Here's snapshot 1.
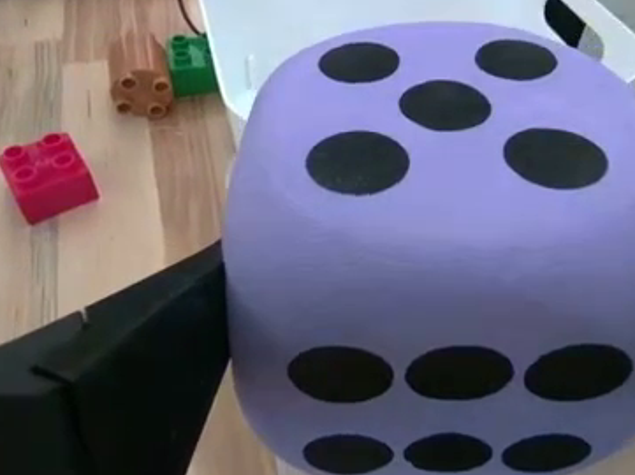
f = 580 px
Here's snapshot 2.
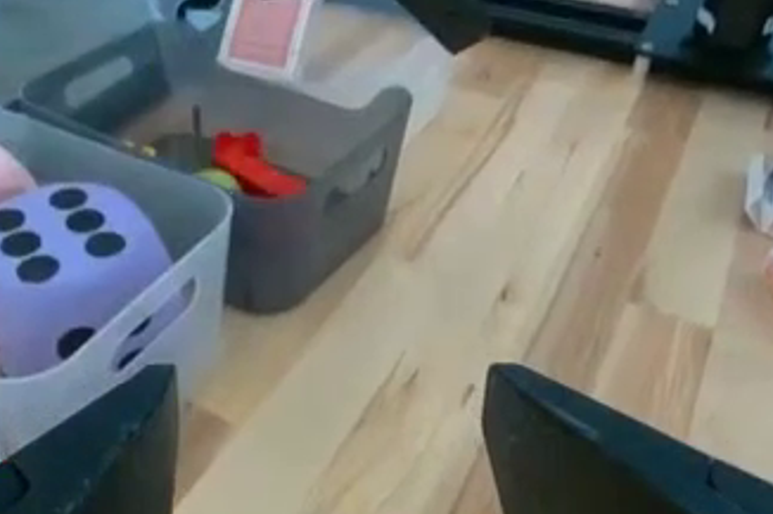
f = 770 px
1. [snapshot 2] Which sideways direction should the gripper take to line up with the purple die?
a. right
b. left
b. left
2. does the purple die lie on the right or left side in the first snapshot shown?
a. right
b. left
a. right
